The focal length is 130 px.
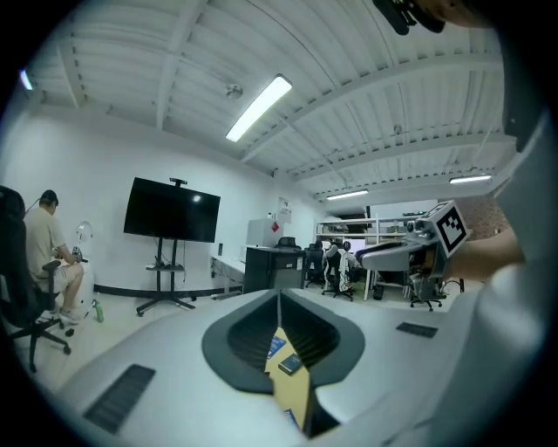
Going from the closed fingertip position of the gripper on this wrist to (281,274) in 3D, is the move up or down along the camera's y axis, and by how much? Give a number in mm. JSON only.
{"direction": "down", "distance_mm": 494}

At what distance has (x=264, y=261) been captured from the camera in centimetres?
129.3

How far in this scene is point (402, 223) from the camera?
4108 millimetres

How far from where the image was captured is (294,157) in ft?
13.539

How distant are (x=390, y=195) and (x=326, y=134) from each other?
448.9 cm

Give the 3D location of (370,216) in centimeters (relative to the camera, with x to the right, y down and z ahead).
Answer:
(487.1, -34.6, 633.9)

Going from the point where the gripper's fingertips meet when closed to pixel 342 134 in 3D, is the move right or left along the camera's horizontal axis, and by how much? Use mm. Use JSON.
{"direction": "right", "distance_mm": 1521}

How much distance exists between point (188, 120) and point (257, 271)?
3.811 metres

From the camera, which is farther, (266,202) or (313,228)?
(313,228)

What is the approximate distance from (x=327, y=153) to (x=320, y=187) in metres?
2.555

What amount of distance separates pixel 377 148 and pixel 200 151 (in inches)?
196.13

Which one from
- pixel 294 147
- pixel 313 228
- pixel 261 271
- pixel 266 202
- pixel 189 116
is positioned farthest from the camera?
pixel 313 228

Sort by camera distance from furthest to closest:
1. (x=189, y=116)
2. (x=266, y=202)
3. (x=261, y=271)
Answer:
1. (x=266, y=202)
2. (x=189, y=116)
3. (x=261, y=271)

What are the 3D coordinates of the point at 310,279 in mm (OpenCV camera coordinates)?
(1238, 2384, 5151)

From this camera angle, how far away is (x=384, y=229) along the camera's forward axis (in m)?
4.657

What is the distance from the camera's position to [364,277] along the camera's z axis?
13.374ft

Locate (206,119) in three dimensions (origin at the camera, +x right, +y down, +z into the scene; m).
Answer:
(-1.799, -2.489, 2.441)

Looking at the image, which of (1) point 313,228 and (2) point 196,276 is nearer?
(2) point 196,276

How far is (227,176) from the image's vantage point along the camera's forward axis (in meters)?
3.776

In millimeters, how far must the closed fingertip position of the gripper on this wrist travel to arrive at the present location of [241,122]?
2856

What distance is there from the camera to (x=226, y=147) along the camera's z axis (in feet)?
11.728

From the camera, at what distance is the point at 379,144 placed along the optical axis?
2677mm

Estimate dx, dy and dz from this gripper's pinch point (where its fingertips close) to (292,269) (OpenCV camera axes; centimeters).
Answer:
(12.2, 47.5, 132.3)

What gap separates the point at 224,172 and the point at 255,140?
132.2 centimetres

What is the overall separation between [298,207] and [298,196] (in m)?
0.489

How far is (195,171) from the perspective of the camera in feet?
10.174

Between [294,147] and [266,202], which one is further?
[266,202]
